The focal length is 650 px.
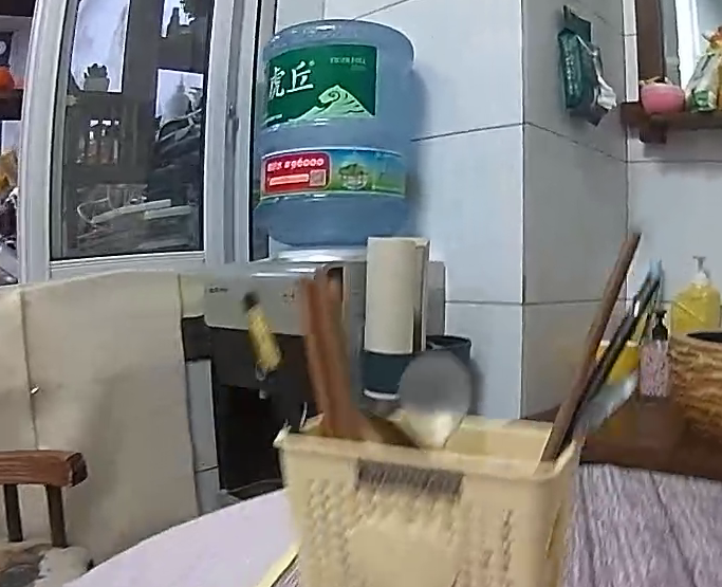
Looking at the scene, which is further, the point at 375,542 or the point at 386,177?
the point at 386,177

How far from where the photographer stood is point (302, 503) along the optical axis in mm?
307

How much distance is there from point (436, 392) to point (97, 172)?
3.192 feet

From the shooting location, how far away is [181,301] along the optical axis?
1141 millimetres

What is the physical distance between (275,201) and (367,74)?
0.250 meters

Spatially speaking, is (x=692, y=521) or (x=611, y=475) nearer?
(x=692, y=521)

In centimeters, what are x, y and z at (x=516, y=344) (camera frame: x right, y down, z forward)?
(24.7, 7.9, 101.8)

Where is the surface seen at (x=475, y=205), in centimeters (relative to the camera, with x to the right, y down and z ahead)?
(18.5, -14.9, 107.0)

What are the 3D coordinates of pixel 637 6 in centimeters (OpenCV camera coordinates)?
(54.5, -64.2, 120.6)

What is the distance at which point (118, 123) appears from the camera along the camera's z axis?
1.123 metres

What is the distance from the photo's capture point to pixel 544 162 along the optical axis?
3.426 feet

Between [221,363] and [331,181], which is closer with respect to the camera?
[331,181]

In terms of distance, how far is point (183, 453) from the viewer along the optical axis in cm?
112.7

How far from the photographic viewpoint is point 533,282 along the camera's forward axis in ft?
3.383

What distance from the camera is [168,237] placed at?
1183 mm

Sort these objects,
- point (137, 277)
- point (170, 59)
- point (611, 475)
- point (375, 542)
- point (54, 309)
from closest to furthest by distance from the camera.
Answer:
point (375, 542), point (611, 475), point (54, 309), point (137, 277), point (170, 59)

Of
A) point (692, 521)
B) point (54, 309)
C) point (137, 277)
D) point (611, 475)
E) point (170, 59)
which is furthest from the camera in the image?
point (170, 59)

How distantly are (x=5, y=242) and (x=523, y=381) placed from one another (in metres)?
0.915

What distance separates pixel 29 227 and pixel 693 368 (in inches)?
40.55

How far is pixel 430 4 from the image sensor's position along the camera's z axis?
1126 millimetres

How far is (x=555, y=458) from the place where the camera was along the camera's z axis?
0.959 feet

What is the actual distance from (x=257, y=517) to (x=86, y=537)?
0.566 meters

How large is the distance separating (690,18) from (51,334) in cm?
133.2
